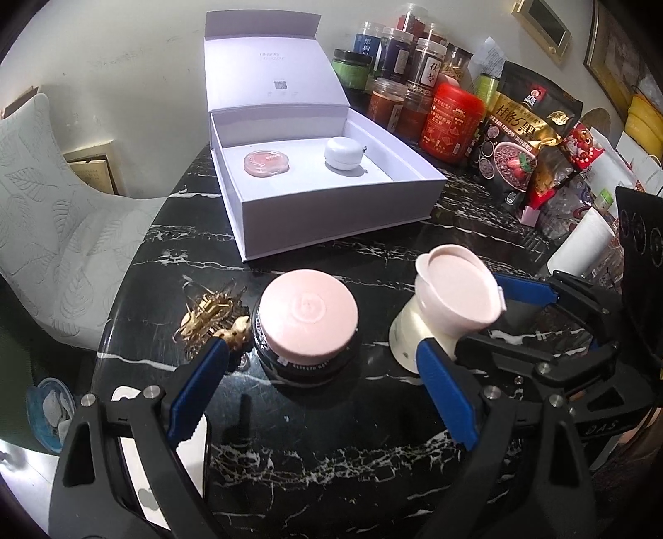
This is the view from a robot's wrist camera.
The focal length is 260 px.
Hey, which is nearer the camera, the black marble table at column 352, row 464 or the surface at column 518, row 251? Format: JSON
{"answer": "black marble table at column 352, row 464"}
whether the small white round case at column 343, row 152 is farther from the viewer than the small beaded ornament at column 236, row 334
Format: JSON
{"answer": true}
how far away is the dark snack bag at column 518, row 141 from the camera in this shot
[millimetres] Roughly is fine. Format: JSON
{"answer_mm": 317}
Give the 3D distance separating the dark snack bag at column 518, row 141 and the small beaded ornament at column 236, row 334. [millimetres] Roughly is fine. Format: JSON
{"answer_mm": 514}
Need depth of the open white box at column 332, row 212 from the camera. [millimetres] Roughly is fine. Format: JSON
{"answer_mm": 211}
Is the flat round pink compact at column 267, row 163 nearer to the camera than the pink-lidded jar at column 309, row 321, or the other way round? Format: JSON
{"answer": "pink-lidded jar"}
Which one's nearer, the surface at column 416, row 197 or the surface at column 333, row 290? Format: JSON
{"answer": "surface at column 333, row 290"}
